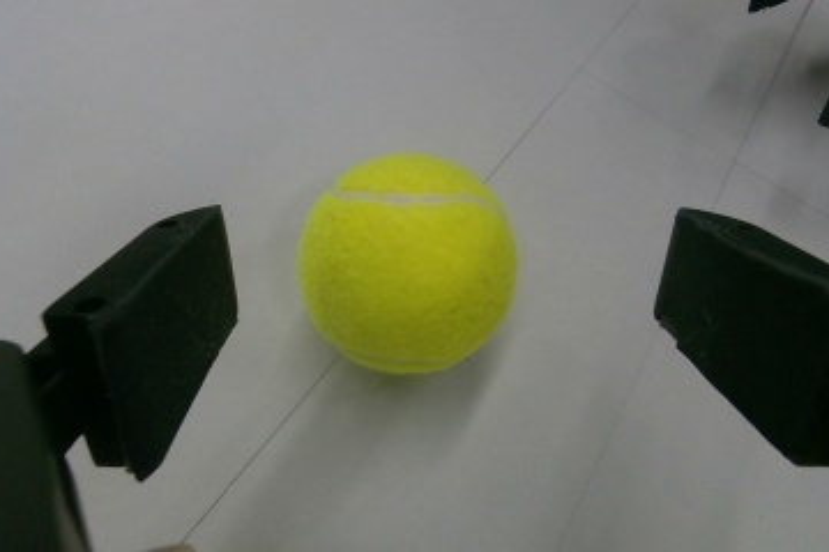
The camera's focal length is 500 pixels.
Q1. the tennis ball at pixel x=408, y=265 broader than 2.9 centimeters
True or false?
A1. true

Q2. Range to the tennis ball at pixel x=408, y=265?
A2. 0.126 meters

